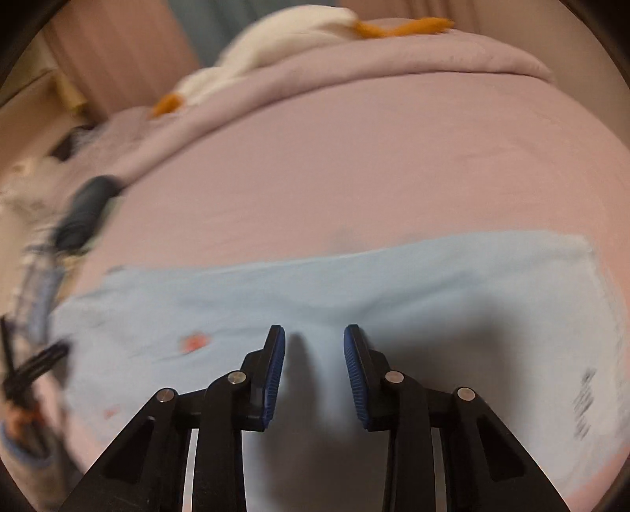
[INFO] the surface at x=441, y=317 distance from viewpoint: 93 millimeters
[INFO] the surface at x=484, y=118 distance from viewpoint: 148 millimeters
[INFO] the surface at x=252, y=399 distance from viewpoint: 66 millimeters
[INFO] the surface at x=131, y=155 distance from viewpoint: 387 millimeters
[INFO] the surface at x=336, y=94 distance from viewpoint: 262 millimeters
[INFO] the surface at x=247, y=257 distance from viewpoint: 143 millimeters
